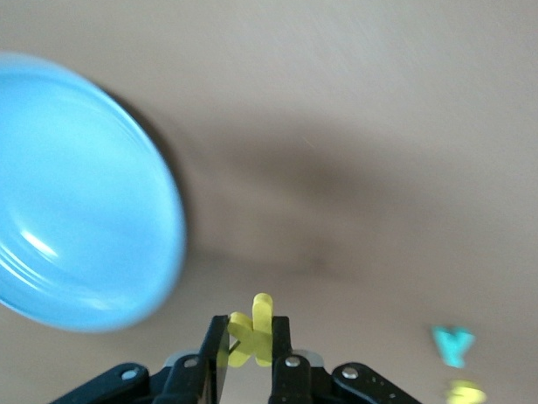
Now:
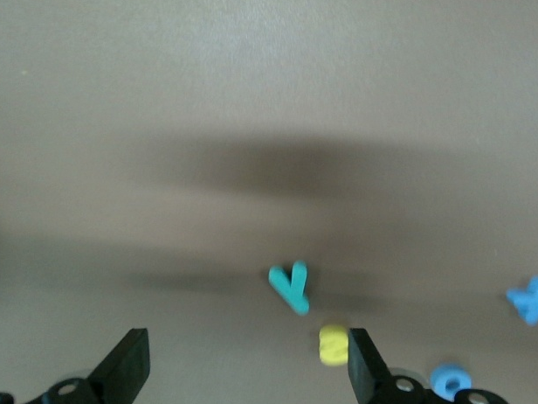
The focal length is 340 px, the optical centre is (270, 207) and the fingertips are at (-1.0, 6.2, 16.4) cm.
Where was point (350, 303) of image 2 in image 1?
[491, 368]
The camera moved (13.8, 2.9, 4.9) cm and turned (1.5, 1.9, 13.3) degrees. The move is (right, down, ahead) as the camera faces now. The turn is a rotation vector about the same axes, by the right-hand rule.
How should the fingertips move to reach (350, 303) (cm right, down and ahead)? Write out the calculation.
Same point in image 1: (491, 368)
Lens distortion: small
With the camera's turn undone = (491, 368) rotated by (-1.5, -1.9, -13.3) degrees = (509, 322)
Parallax in x = 509 - 350 = 159 px
Pixels from centre = 509 - 270 = 239 px
Depth = (focal length * move right - pixels from centre * move ahead) / parallax = (340 * 13.8 - 239 * 4.9) / 159 = (4692 - 1171.1) / 159 = 3520.9 / 159 = 22.1 cm
Right of the camera = (x - centre x) * depth / focal length = (350 - 270) * 22.1 / 340 = 5.2 cm
Down from the camera = (y - centre y) * depth / focal length = (303 - 207) * 22.1 / 340 = 6.2 cm
From the fingertips = (right, down, depth) - fingertips = (5.2, 6.2, 22.1) - (-1.0, 6.2, 16.4) = (6.2, 0.0, 5.7) cm
If I closed now, would that point be between the fingertips? no
